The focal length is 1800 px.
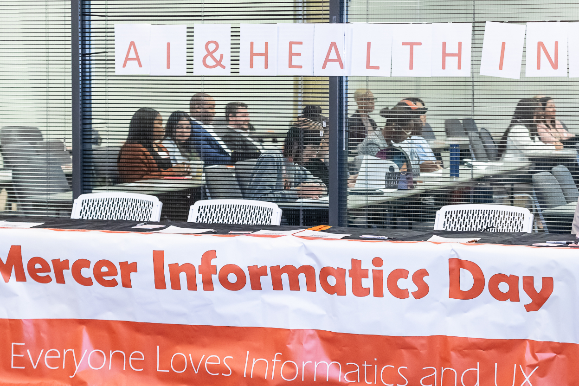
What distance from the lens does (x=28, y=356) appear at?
341 inches

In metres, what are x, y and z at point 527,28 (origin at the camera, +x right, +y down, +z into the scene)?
(1.39, -0.95, 10.44)

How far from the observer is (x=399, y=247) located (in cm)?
787

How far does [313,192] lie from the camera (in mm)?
11211

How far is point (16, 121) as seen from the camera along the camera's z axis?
11.9m

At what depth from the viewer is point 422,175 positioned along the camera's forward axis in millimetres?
10928

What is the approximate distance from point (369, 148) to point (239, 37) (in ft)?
3.51

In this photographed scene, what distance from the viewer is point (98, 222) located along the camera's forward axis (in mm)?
9502

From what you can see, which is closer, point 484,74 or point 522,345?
point 522,345

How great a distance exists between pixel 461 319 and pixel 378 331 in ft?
1.31

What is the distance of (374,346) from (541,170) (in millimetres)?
2998

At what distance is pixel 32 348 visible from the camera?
8.66 metres

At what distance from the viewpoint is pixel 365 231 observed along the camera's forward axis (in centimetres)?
884

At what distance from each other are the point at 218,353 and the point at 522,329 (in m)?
1.49

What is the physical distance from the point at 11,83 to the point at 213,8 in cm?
154

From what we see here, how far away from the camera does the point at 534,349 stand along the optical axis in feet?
25.0

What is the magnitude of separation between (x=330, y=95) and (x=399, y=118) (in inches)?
17.6

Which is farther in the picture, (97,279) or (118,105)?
(118,105)

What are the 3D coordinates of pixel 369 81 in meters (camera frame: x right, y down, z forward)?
(0.49, -0.68, 10.96)

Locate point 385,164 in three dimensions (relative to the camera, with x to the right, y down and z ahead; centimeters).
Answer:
(59, -18, 1103)

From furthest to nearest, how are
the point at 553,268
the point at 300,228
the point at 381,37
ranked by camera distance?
the point at 381,37 > the point at 300,228 > the point at 553,268

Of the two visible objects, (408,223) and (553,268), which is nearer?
(553,268)

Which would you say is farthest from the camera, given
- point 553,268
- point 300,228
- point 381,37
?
point 381,37
